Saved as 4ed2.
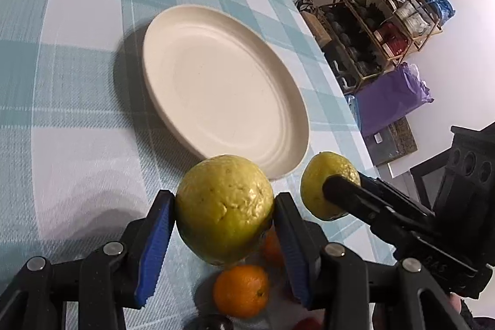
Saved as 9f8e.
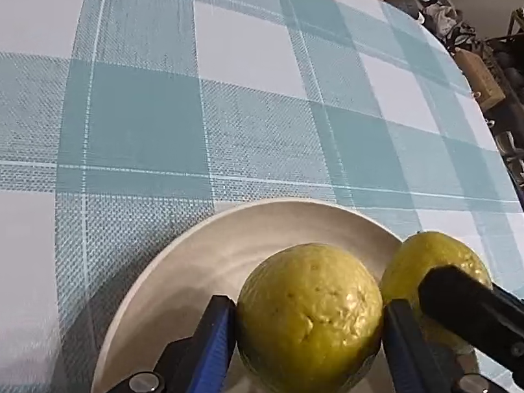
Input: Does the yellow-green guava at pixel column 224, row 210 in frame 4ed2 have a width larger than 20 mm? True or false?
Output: true
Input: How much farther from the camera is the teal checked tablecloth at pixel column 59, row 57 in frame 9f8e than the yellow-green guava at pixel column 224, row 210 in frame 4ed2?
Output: 58 mm
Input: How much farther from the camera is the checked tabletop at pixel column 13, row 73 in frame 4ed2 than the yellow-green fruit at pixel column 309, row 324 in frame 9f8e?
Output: 39 mm
